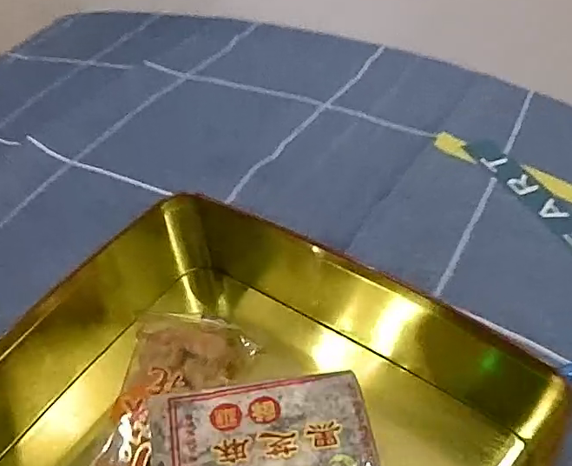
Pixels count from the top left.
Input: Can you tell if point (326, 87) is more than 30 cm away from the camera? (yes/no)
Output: yes
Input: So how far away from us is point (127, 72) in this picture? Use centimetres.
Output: approx. 43.5 cm
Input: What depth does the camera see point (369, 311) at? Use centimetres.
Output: approx. 20.1 cm
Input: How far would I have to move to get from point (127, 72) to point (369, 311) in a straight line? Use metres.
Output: approx. 0.335 m
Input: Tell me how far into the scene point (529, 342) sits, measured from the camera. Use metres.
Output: approx. 0.217 m
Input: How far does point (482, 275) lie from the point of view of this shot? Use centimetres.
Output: approx. 24.7 cm
